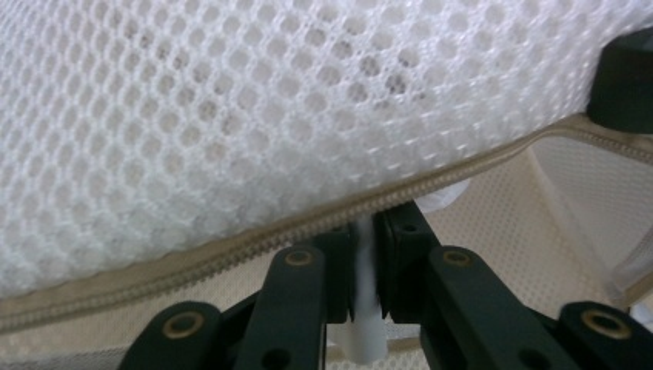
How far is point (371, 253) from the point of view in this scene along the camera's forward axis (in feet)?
0.29

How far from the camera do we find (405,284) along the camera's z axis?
0.07 metres

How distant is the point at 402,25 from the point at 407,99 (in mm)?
13

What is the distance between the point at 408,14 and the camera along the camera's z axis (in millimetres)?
60

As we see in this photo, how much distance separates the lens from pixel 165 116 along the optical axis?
0.06 meters

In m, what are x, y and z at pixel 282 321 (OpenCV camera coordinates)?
(-0.007, 0.022, 0.053)

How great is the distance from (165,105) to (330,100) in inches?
1.22

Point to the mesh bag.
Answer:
(254, 116)

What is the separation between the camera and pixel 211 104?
0.07m

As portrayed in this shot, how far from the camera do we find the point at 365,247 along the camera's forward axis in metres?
0.09

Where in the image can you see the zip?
[254, 247]

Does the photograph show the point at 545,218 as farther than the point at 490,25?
Yes

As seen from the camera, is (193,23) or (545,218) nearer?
(193,23)

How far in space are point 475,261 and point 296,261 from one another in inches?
1.43

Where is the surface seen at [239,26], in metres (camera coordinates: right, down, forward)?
(-0.018, -0.034, 0.071)

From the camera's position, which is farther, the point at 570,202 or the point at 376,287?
the point at 570,202

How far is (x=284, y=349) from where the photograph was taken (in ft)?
0.16

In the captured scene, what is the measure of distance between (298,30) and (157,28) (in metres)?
0.03

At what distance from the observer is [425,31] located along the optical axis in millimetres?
60
